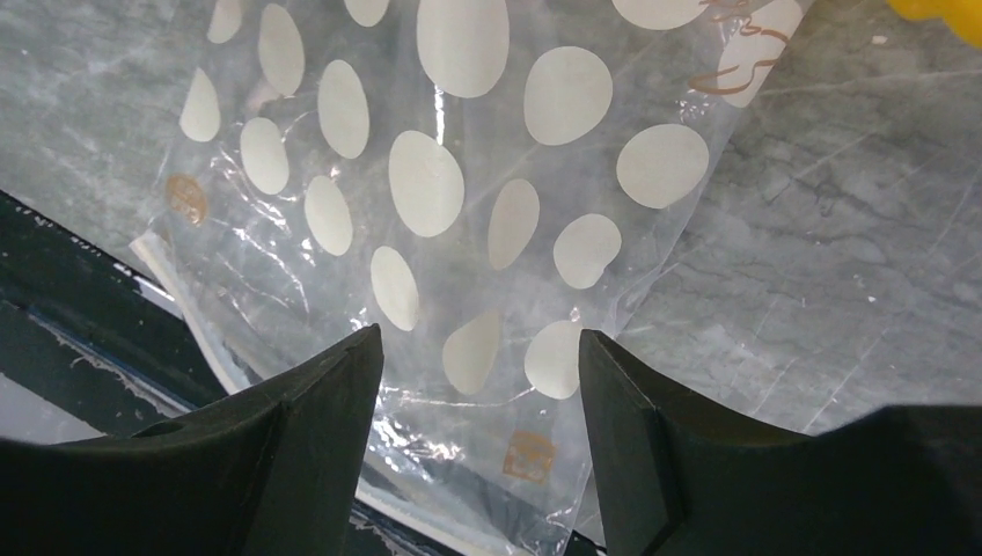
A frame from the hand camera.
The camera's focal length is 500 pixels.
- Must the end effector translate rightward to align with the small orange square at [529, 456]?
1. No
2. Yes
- 2. Yes
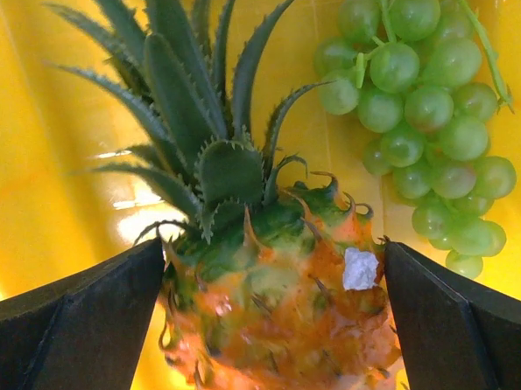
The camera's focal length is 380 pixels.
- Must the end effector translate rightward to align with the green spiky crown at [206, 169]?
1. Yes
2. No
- 2. No
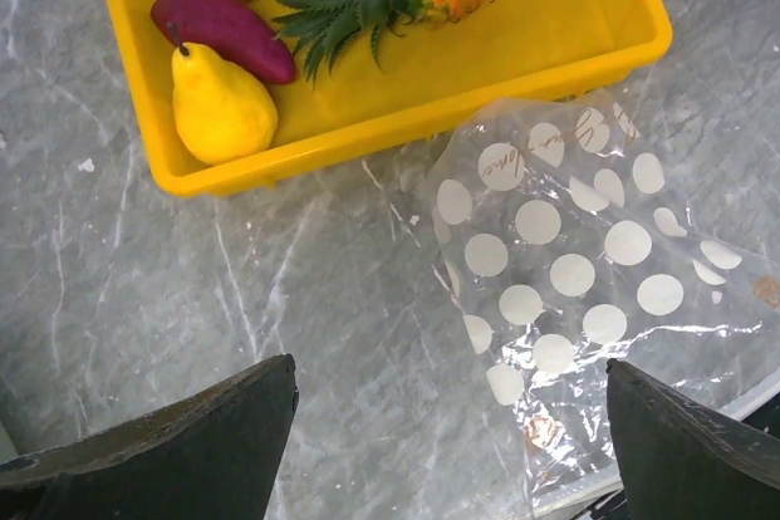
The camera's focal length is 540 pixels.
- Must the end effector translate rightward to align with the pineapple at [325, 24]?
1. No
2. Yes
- 1. No
